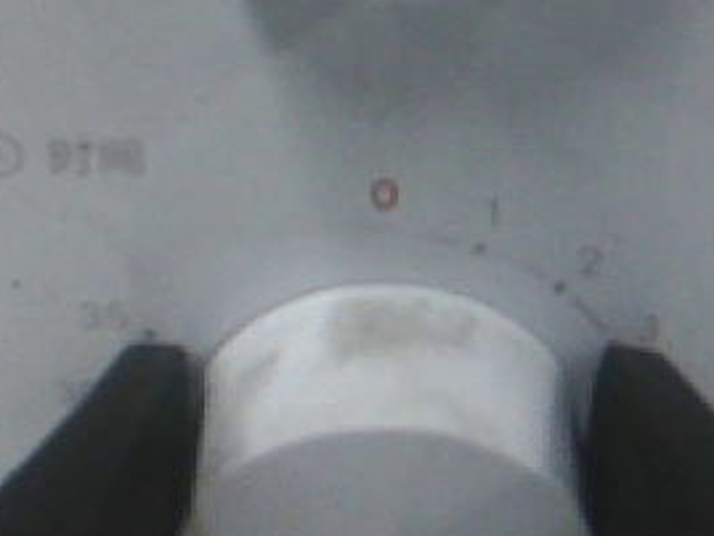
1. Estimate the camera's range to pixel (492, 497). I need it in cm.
about 10.9cm
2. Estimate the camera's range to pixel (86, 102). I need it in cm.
about 10.7cm
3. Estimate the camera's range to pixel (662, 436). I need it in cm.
about 10.1cm
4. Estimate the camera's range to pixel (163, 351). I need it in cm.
about 11.3cm
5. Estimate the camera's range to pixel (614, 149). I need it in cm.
about 10.8cm
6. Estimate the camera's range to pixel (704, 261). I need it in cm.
about 11.5cm
